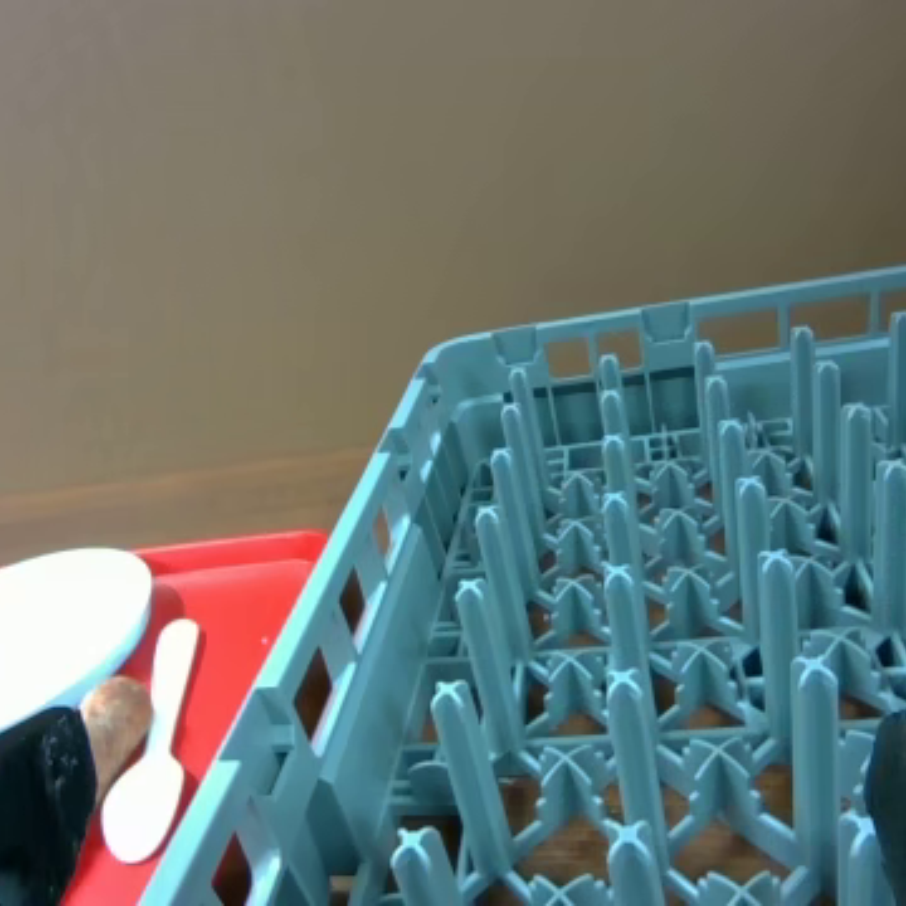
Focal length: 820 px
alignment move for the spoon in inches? Move 5.7 inches to the left and 8.1 inches down to align with the spoon.
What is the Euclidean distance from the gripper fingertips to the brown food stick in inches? My estimate: 13.1 inches.
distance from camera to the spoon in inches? Somewhere near 13.6 inches.
